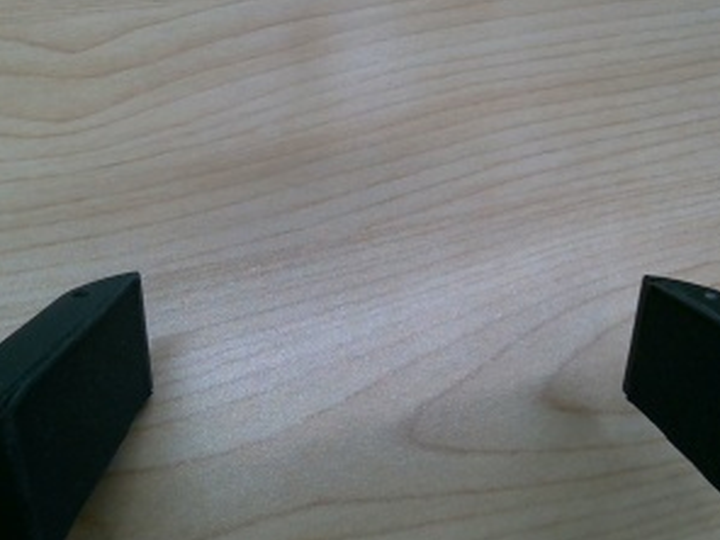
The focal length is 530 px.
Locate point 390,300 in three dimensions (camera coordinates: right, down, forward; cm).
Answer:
(0.6, 0.6, 11.1)

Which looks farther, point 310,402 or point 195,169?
point 195,169

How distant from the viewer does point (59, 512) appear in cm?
6.2

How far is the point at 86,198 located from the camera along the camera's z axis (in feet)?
0.376

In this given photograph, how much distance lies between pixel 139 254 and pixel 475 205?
76 millimetres

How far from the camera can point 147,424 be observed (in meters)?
0.094

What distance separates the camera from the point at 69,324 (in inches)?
2.63

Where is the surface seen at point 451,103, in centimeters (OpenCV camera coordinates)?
(2.4, -4.4, 14.0)

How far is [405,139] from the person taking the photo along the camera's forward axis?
0.434ft

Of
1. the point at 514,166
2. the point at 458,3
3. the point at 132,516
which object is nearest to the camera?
the point at 132,516

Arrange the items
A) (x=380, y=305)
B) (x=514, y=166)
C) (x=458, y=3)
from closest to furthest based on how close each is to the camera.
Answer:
(x=380, y=305) < (x=514, y=166) < (x=458, y=3)

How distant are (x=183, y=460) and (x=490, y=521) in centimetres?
5.5

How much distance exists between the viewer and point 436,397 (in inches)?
4.03

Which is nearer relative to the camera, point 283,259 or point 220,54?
point 283,259

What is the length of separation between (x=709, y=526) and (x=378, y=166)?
0.316 ft

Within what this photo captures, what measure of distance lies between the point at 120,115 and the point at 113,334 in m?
0.076

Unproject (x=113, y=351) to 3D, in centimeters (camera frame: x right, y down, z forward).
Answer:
(-3.5, 1.1, 7.3)

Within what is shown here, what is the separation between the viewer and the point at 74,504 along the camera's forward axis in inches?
2.56

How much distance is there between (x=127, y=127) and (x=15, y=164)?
0.026 metres

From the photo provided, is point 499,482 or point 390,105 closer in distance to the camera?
point 499,482

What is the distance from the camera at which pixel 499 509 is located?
0.094 m

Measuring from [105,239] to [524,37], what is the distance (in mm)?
129

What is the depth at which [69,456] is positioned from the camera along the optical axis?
0.208ft
